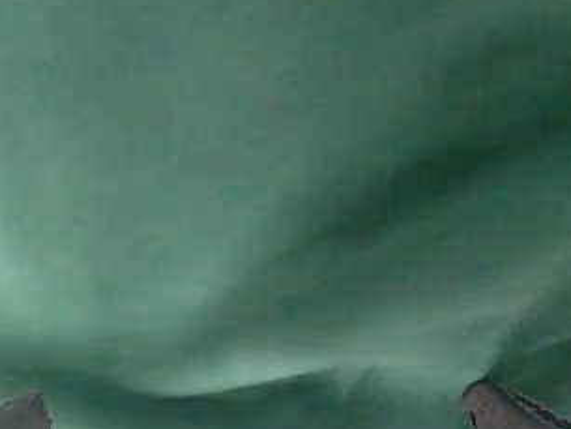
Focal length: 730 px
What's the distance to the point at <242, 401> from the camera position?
16.2 centimeters
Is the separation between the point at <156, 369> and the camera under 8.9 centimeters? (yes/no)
no
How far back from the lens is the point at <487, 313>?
13.2 centimeters
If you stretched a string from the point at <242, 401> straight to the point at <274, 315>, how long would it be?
3.1 centimeters
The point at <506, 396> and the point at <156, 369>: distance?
7.6 centimeters
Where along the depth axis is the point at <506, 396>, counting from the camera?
13.1 centimeters
